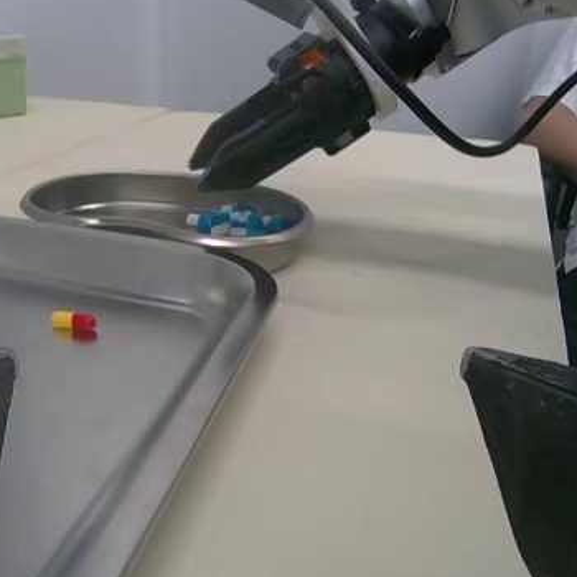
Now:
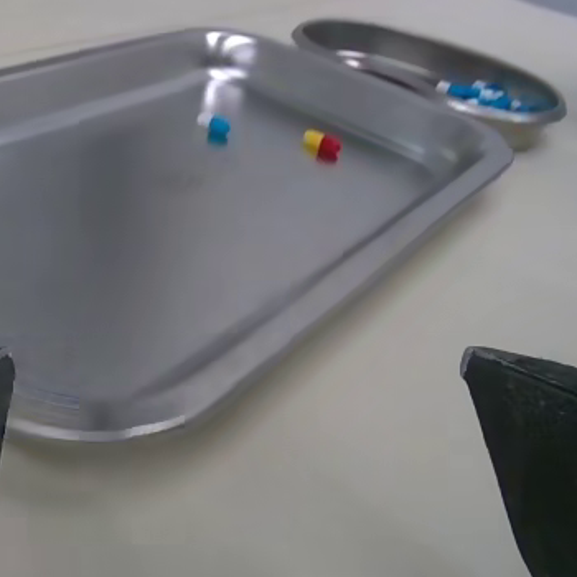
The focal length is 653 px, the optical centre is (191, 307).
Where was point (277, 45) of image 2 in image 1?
[3, 221]
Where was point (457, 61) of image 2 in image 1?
[200, 190]
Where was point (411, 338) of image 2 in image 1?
[231, 571]
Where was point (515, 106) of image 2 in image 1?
[266, 222]
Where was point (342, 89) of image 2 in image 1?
[85, 254]
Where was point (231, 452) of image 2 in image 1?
out of view
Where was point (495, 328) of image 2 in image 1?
[324, 512]
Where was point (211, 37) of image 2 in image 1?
out of view
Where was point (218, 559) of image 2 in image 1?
out of view
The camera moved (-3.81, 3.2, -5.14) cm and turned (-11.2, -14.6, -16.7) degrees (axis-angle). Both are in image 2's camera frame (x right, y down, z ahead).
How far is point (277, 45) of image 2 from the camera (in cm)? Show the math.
Same point in image 1: (3, 221)
Lens distortion: small
Corrected for the turn = (3, 221) rotated by (11.2, 14.6, 16.7) degrees = (219, 64)
Parallax in x = 219 - 277 = -58 px
Pixels from centre = 219 - 191 = 28 px
Depth = (focal length * move right - pixels from centre * move ahead) / parallax = (653 * (-3.81) - 28 * (-5.14)) / (-58) = (-2487.93 - (-143.92)) / (-58) = -2344.01 / (-58) = 40.4 cm
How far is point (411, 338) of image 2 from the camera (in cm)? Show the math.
Same point in image 1: (231, 571)
Lens distortion: small
Corrected for the turn = (231, 571) rotated by (11.2, 14.6, 16.7) degrees = (336, 463)
Parallax in y = 463 - 338 = 125 px
Pixels from centre = 463 - 307 = 156 px
Depth = (focal length * move down - pixels from centre * move ahead) / parallax = (653 * 3.2 - 156 * (-5.14)) / 125 = (2089.6 - (-801.84)) / 125 = 2891.44 / 125 = 23.1 cm
